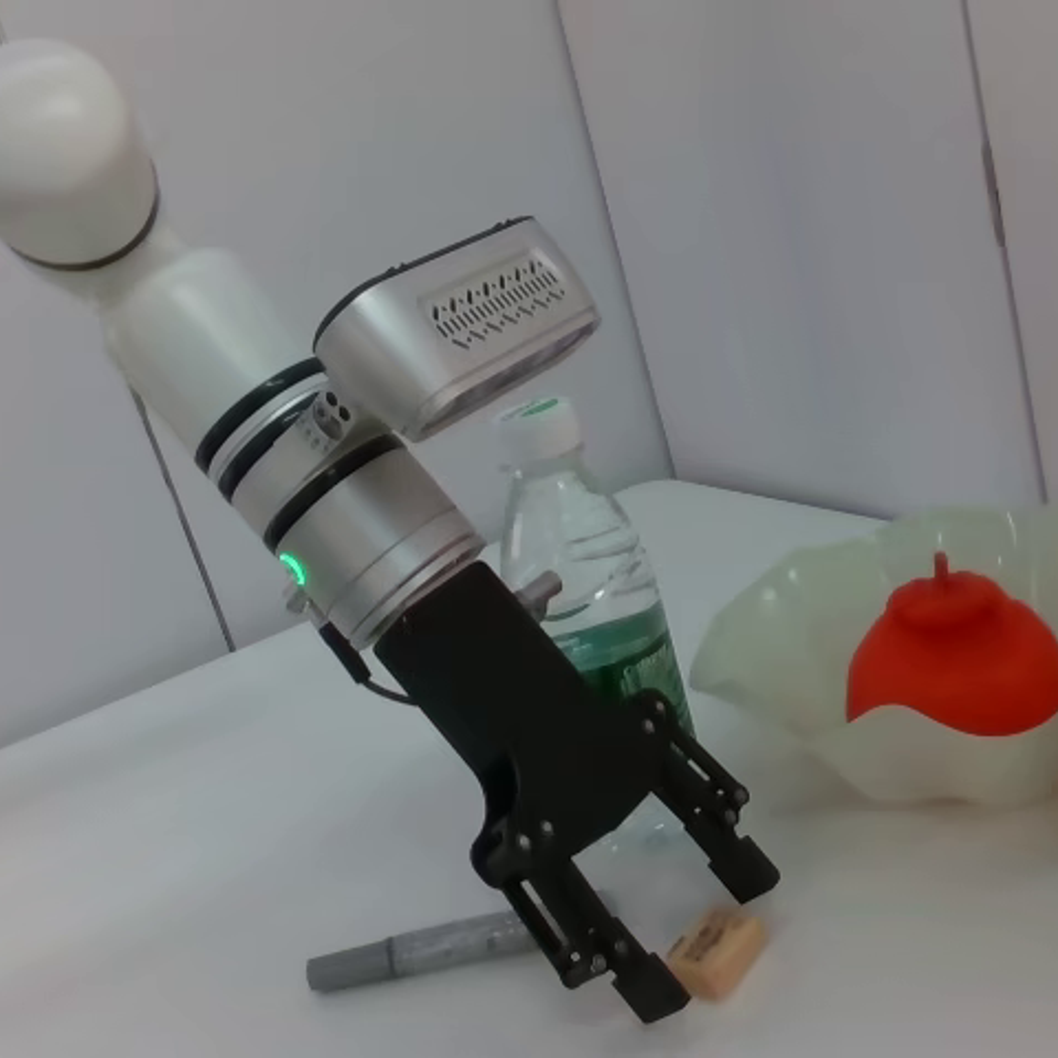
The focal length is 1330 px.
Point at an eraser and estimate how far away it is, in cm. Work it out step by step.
Pixel: (715, 955)
Endpoints: (697, 928), (744, 975)
Apparent size = sqrt((744 - 697)**2 + (975 - 928)**2) = 66 px
Real size ~ 2.1 cm
Distance from the camera = focal length * real size / apparent size = 1330 * 2.1 / 66 = 42.3 cm
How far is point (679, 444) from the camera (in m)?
1.028
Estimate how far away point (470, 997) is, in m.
0.464
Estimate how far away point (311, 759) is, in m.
0.693
